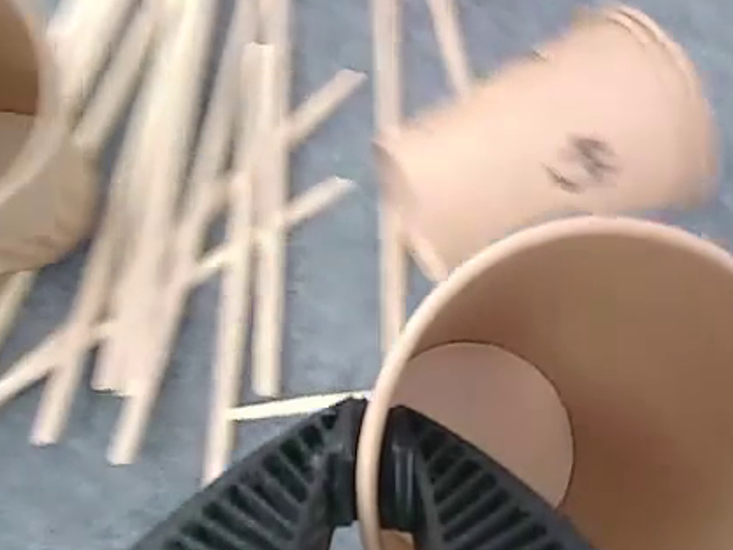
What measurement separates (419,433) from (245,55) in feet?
0.714

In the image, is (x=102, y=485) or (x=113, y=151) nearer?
(x=102, y=485)

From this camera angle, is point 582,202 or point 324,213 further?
point 324,213

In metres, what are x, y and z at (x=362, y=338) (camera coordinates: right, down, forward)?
(-0.001, 0.023, 0.286)

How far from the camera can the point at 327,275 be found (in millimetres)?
290

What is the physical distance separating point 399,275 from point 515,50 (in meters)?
0.106

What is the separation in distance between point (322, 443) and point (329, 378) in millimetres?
162

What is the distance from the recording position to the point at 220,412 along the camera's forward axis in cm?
27.1

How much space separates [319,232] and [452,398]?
0.103 m

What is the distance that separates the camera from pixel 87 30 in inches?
11.71

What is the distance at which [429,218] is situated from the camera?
0.238 m

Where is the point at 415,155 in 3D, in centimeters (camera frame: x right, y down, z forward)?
(1.5, -3.7, 24.2)

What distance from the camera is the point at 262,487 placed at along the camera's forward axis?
0.110 m

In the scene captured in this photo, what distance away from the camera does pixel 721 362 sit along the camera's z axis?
0.149m

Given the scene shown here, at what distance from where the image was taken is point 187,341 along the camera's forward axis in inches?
11.07

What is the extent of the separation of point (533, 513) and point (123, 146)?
234 millimetres

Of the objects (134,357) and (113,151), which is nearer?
(134,357)

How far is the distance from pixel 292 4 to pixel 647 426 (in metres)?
0.214

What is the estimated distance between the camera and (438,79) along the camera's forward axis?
311 millimetres

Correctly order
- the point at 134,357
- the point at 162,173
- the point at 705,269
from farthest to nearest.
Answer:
the point at 162,173 → the point at 134,357 → the point at 705,269

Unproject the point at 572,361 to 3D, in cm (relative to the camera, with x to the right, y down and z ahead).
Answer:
(5.2, 2.2, 19.6)

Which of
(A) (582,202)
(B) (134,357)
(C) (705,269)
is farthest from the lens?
(B) (134,357)

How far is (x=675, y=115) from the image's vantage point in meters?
0.238
